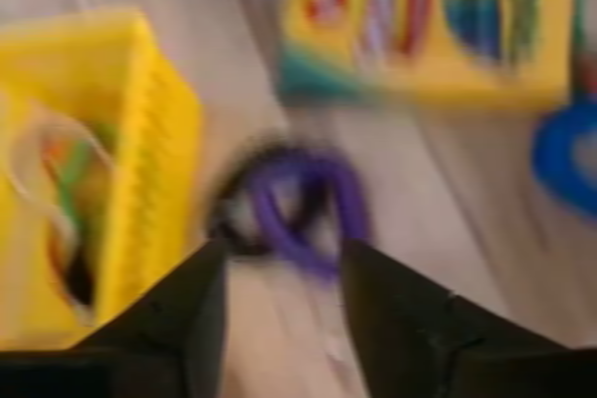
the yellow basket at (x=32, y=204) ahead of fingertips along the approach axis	11 centimetres
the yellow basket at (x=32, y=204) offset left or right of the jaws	12 centimetres to the left
